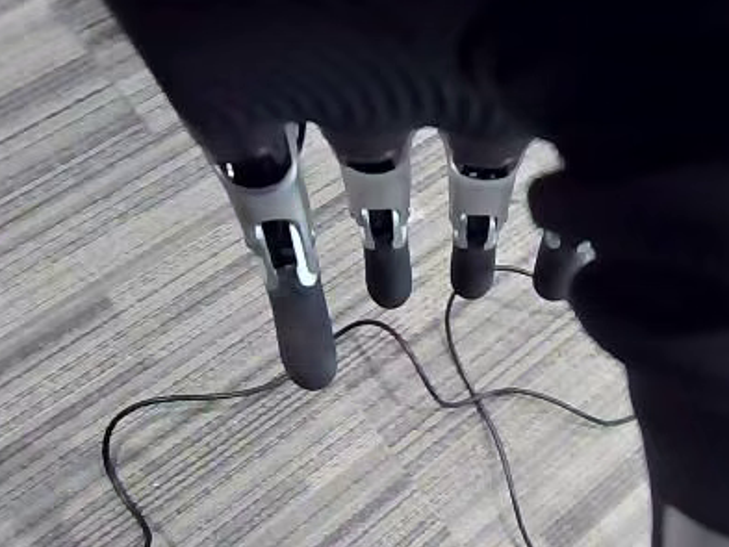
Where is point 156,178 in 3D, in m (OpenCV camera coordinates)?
(-0.209, -0.092, 0.647)

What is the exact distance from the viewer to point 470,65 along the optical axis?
0.071m

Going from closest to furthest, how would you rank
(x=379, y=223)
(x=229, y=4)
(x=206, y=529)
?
1. (x=229, y=4)
2. (x=379, y=223)
3. (x=206, y=529)

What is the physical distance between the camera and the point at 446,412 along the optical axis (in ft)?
1.915

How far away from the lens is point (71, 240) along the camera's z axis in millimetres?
628

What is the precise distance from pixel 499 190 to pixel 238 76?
0.103 metres

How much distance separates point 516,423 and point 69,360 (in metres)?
0.450

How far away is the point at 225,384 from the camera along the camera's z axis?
0.585 m

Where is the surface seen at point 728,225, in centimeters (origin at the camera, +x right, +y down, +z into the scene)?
(3.3, -0.5, 4.9)

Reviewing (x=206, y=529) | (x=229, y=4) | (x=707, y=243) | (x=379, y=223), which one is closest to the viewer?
(x=707, y=243)

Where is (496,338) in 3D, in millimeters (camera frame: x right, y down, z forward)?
(145, 71, 607)

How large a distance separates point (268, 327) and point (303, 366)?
0.442 meters

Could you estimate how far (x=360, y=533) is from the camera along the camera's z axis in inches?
21.58

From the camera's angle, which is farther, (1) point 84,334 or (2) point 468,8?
(1) point 84,334

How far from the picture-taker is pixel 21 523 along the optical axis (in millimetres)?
543

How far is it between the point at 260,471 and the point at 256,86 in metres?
0.530

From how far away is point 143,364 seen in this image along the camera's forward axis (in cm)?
58.9

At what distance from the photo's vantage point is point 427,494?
56.0 cm

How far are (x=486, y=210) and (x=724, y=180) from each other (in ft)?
0.436

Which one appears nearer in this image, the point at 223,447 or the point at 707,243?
the point at 707,243

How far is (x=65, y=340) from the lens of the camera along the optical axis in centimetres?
59.6

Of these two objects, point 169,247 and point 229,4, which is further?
point 169,247

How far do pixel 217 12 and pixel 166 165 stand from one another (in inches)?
23.83
